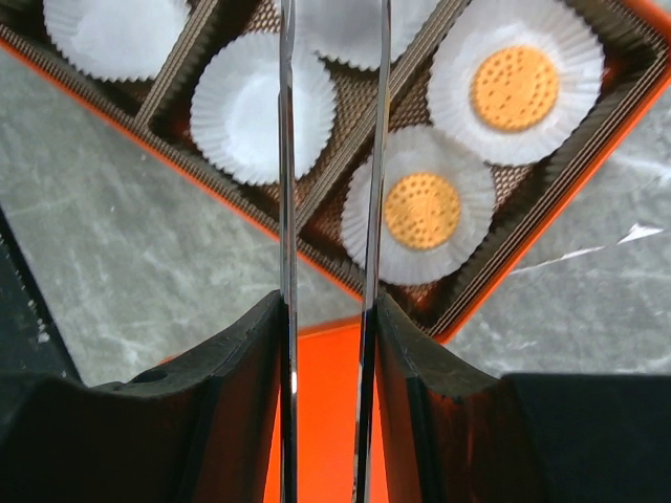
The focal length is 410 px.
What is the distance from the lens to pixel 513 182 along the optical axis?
25.2 cm

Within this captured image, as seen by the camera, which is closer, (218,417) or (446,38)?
(218,417)

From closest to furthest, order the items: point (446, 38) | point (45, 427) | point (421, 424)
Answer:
1. point (45, 427)
2. point (421, 424)
3. point (446, 38)

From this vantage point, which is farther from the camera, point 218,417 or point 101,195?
point 101,195

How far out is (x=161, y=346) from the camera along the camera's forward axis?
30.8cm

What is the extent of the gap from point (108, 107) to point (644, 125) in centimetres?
31.6

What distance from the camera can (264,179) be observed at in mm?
251

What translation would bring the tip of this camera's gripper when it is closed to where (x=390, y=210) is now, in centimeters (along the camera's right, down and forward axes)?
(3.5, -4.3, 11.1)

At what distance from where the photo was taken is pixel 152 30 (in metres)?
0.252

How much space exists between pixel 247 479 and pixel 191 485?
0.030m

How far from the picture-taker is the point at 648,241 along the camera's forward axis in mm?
263

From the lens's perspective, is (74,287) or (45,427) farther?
(74,287)

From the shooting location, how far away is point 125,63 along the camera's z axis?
0.250m

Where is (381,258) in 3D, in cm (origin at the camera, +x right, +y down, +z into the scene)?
(2.4, 0.6, 26.8)

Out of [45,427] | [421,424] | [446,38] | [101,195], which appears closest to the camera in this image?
[45,427]

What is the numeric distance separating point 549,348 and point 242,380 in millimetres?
260

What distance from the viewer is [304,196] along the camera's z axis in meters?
0.249

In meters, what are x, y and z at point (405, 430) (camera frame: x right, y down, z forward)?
(0.011, 0.031, 0.070)

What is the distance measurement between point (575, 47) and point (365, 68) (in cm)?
11.8

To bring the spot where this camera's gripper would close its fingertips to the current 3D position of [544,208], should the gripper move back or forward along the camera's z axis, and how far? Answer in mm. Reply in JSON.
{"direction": "forward", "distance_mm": 68}

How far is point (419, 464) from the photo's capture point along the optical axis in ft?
0.197

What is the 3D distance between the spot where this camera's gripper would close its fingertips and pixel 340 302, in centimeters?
14.1

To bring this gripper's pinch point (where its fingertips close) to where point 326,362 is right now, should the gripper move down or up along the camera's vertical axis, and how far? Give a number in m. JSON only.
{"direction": "down", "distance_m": 0.063}

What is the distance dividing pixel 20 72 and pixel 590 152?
1.180ft

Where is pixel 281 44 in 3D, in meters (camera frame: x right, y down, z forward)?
(-0.036, -0.120, 0.240)

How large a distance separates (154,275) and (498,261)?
23.3 centimetres

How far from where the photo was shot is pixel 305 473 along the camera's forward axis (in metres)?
0.317
